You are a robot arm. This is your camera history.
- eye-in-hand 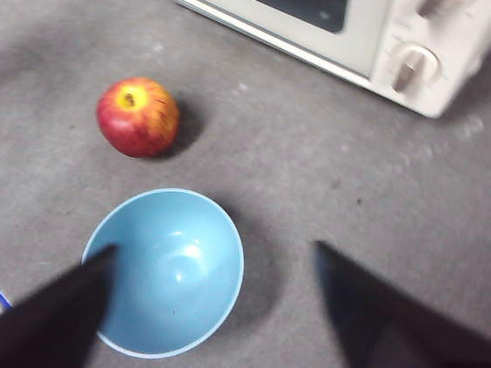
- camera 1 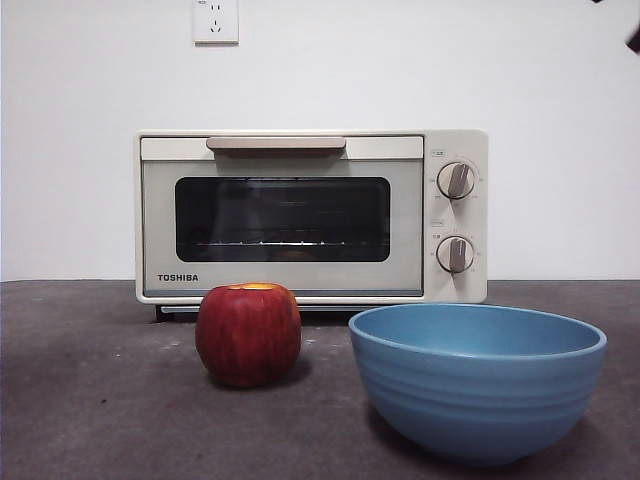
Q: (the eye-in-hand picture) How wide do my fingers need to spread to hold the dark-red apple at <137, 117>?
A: 7.8 cm
